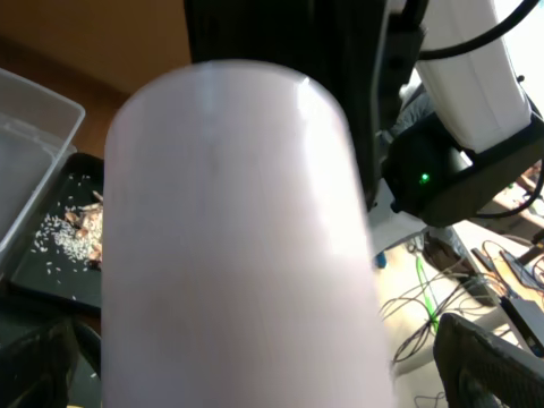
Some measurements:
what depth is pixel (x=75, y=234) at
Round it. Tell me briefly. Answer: Roughly 55 centimeters.
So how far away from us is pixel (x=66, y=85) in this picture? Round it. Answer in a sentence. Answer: I'd estimate 77 centimeters.
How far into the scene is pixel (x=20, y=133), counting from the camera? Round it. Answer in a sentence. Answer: It's about 61 centimeters away.
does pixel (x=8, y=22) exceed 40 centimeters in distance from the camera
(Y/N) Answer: Y.
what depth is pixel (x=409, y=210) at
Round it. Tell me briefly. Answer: About 37 centimeters from the camera.
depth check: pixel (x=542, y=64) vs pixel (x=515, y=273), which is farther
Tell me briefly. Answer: Pixel (x=542, y=64), I'd say.
